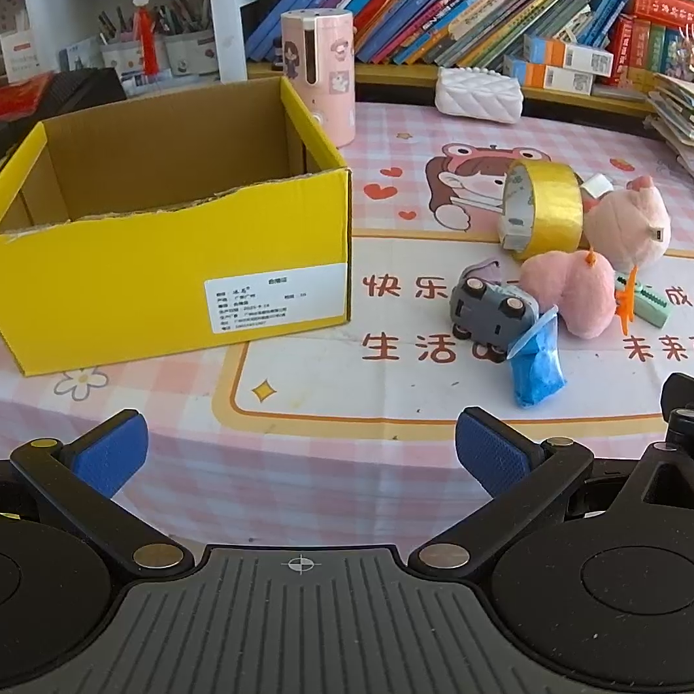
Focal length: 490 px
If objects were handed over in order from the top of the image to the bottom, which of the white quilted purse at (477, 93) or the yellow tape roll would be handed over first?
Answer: the white quilted purse
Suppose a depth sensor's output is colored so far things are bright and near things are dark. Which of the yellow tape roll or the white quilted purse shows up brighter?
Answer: the white quilted purse
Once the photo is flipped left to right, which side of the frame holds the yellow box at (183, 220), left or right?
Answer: right
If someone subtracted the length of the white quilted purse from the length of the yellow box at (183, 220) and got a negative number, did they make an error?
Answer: yes
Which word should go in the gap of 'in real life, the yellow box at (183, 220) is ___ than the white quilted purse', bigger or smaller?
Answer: bigger
